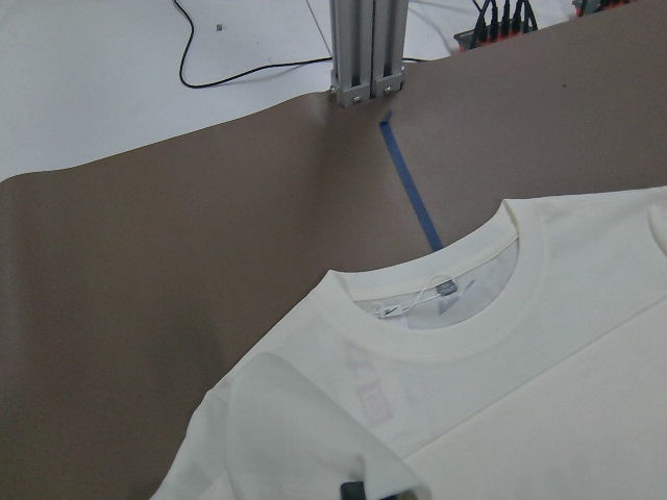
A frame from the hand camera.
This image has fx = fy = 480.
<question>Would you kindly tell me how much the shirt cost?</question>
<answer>I'm sorry, but the photo can't tell me what the shirt cost.</answer>
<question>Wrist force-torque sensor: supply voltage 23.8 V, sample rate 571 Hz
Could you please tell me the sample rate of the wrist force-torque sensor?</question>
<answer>571 Hz</answer>
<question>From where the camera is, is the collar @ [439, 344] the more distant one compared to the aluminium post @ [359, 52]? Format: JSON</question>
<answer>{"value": false}</answer>
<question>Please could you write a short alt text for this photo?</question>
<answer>A white crew-neck shirt laid out on a brown surface, with a strip of blue tape and a metal post beyond it.</answer>
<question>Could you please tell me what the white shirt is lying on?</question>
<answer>The white shirt is lying on a brown surface.</answer>
